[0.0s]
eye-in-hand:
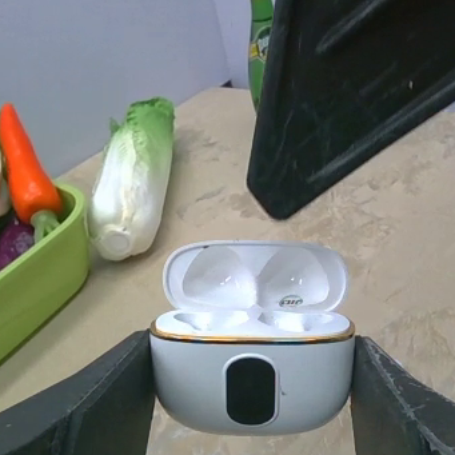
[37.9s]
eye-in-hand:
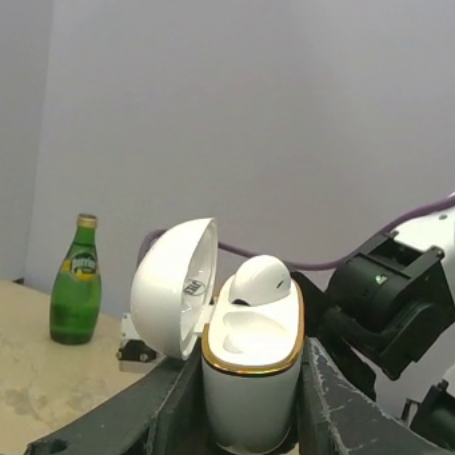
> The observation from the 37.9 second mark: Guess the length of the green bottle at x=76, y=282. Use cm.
About 16.4 cm.
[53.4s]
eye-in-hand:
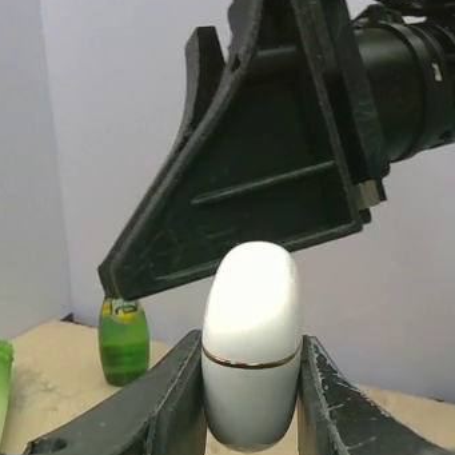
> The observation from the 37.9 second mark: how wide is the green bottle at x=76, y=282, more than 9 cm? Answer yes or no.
no
